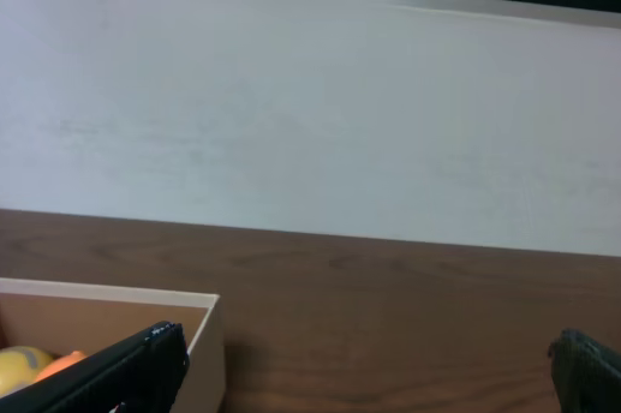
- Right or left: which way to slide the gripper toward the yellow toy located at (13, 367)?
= left
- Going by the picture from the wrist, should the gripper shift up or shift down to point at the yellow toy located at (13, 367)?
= down
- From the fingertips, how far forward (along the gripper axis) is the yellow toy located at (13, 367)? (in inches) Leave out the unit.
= 5.1
